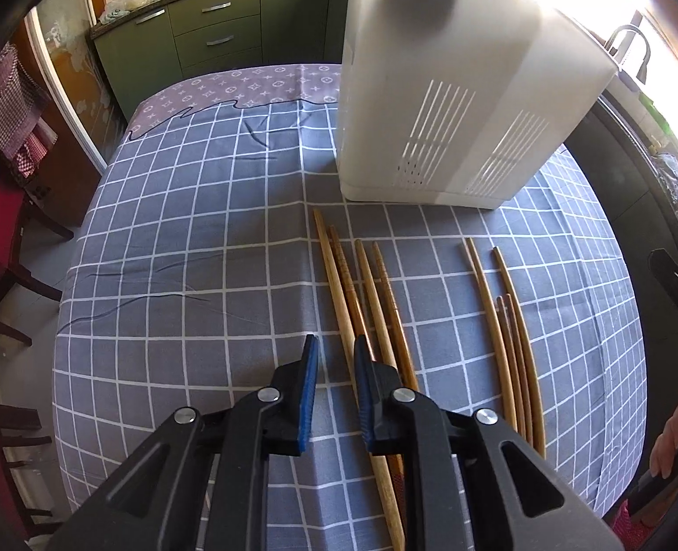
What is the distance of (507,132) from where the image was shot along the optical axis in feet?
0.36

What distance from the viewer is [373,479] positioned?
0.367 ft

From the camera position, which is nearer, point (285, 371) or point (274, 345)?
point (285, 371)

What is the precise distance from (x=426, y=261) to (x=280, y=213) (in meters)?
0.10

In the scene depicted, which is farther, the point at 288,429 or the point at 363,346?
the point at 363,346

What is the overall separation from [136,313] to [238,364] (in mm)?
76

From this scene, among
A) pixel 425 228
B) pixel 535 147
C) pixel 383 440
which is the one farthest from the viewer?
pixel 425 228

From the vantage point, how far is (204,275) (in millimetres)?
146

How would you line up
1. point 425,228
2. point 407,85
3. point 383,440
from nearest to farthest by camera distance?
point 383,440 → point 407,85 → point 425,228

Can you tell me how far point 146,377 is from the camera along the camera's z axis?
118 mm

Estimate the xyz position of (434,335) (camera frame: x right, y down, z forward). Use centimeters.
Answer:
(5.5, 3.4, 14.6)

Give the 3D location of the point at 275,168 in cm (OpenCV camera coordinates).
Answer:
(-4.5, -7.7, 18.1)

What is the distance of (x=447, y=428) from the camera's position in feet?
0.21

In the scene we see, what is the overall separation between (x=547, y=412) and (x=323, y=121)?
0.956 ft

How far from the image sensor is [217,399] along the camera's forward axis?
4.75 inches

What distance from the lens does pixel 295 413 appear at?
0.07 m

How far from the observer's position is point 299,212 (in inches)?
6.60

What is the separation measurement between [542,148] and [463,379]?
5.87 inches

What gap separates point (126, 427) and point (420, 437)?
0.16 metres

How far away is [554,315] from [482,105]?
163mm

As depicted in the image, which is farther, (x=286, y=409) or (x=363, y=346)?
(x=363, y=346)

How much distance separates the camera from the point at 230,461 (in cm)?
4.8

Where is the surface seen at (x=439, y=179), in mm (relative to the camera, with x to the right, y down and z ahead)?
(62, -60, 152)
